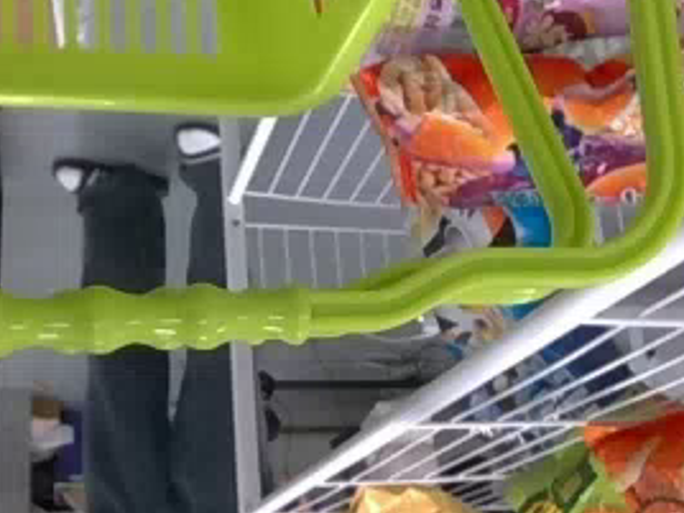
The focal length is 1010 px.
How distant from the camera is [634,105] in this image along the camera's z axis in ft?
1.714

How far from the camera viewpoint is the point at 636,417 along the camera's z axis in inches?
18.56

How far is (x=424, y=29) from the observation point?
545 millimetres

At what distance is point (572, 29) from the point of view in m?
0.549

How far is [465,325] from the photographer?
2.617 feet

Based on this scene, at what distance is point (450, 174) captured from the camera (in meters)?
0.597

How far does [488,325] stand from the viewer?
77.5 centimetres

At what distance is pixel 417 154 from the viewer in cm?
57.9

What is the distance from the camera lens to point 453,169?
58.7 cm
